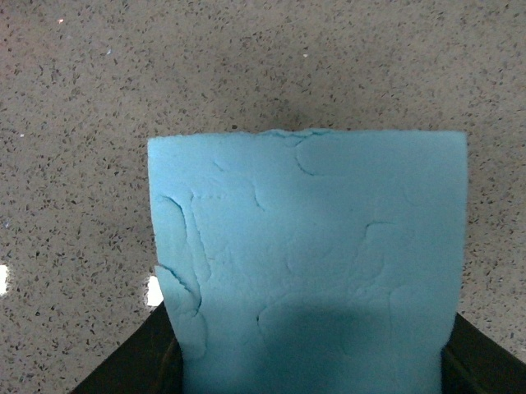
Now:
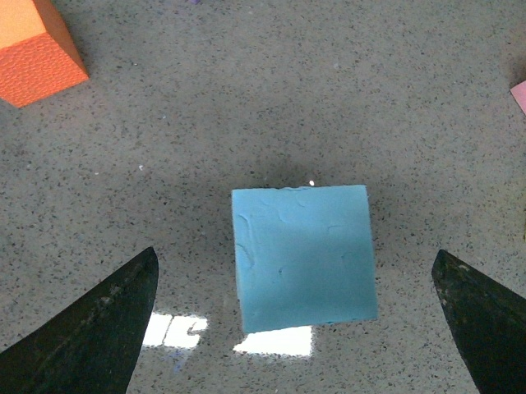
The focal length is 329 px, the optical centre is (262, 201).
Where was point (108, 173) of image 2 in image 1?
[38, 134]
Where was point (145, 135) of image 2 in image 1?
[83, 78]
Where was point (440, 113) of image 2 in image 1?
[514, 29]
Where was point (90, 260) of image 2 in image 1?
[22, 252]
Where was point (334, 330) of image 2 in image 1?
hidden
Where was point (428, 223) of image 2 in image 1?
[485, 193]
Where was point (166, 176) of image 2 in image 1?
[116, 135]
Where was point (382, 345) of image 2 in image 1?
hidden
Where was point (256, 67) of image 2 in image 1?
out of view
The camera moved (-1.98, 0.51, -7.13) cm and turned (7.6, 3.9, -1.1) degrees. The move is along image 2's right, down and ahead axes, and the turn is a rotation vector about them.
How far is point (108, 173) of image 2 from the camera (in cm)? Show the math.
In image 1: (38, 134)
Lens distortion: small
Without the rotation = (38, 134) rotated by (-7.6, -3.9, 1.1) degrees = (9, 172)
Disparity in x = 9 − 108 = -99 px
Pixels from centre = 9 − 262 = -253 px
Depth = (focal length × move right − pixels from centre × move ahead) / disparity = (329 × (-1.98) − (-253) × (-7.13)) / (-99) = (-651.42 − 1803.89) / (-99) = -2455.31 / (-99) = 24.8 cm
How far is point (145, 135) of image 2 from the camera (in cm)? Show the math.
In image 1: (83, 78)
Lens distortion: small
Without the rotation = (83, 78) rotated by (-7.6, -3.9, 1.1) degrees = (63, 118)
Disparity in x = 63 − 145 = -82 px
Pixels from centre = 63 − 262 = -199 px
Depth = (focal length × move right − pixels from centre × move ahead) / disparity = (329 × (-1.98) − (-199) × (-7.13)) / (-82) = (-651.42 − 1418.87) / (-82) = -2070.29 / (-82) = 25.2 cm
